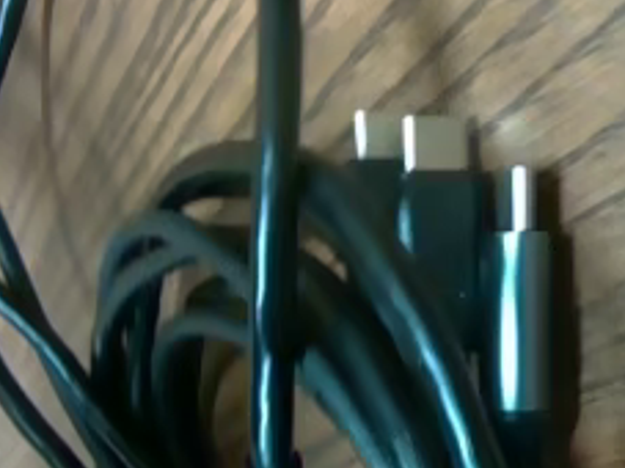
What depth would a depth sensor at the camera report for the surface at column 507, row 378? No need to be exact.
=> 0.10 meters.
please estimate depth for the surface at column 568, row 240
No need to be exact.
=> 0.10 meters.
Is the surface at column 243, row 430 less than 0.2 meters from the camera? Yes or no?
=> Yes.
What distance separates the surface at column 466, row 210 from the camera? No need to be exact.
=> 0.10 meters.
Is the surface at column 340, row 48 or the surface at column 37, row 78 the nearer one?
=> The surface at column 340, row 48.
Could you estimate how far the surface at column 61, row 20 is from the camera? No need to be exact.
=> 0.21 meters.
